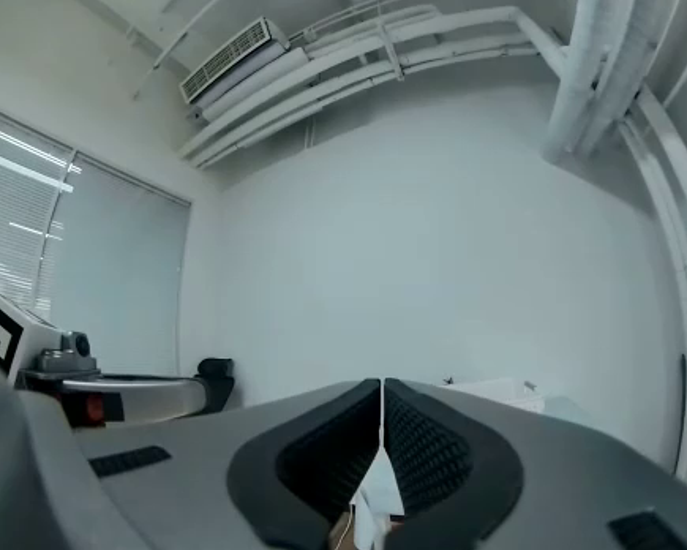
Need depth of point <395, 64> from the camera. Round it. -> 1.1 m
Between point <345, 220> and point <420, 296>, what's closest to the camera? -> point <420, 296>
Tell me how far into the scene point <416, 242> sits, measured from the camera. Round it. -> 1.3 m
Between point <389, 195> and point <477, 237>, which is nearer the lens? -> point <477, 237>
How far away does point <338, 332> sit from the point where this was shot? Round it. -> 1.4 m
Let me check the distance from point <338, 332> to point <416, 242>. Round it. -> 0.7 m
